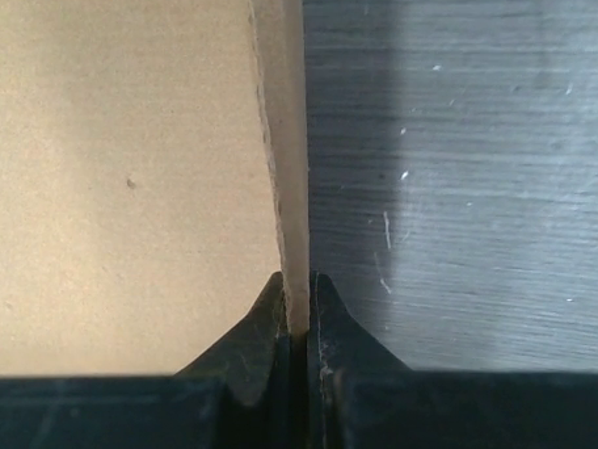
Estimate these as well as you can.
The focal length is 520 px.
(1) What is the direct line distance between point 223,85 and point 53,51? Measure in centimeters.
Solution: approx. 4.5 cm
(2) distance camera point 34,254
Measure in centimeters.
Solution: approx. 16.6 cm
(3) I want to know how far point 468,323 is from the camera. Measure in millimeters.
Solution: approx. 219 mm
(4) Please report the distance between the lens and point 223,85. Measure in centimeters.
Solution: approx. 13.5 cm
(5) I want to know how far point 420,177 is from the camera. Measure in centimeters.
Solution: approx. 19.6 cm
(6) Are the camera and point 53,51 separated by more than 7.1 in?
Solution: no
